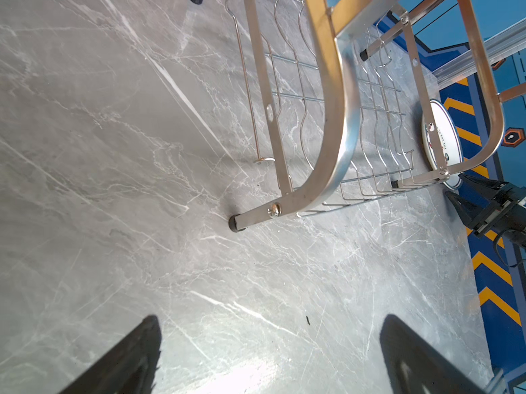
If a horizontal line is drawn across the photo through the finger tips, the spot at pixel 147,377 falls below it.
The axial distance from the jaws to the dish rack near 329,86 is 51 millimeters.
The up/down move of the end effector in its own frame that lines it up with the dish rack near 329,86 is 84 millimeters up.
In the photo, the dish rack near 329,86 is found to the right of the gripper.
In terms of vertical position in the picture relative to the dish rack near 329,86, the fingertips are further down.
